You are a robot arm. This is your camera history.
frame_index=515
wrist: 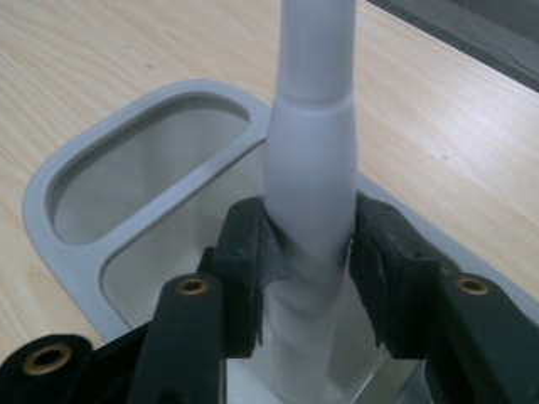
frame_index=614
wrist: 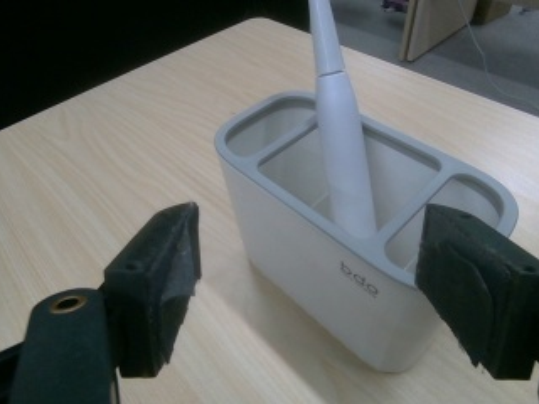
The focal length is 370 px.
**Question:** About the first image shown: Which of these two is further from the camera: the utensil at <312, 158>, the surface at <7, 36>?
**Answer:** For the utensil at <312, 158> versus the surface at <7, 36>, the deeper object is the surface at <7, 36>.

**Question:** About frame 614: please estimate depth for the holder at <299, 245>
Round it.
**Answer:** The holder at <299, 245> sits 0.19 m from the camera.

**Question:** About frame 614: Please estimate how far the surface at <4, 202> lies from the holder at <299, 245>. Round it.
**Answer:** From the surface at <4, 202> to the holder at <299, 245> it is 0.31 m.

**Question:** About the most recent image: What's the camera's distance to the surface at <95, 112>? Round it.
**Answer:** The depth of the surface at <95, 112> is 0.44 m.

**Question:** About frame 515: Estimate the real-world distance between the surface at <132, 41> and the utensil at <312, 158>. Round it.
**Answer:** Straight-line distance, the surface at <132, 41> to the utensil at <312, 158>: 0.29 m.

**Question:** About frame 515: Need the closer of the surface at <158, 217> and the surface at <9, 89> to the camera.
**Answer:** Of the surface at <158, 217> and the surface at <9, 89>, the camera is closer to the surface at <158, 217>.

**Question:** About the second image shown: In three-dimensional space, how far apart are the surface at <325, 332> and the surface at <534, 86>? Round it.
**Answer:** The surface at <325, 332> and the surface at <534, 86> are 1.40 m apart.

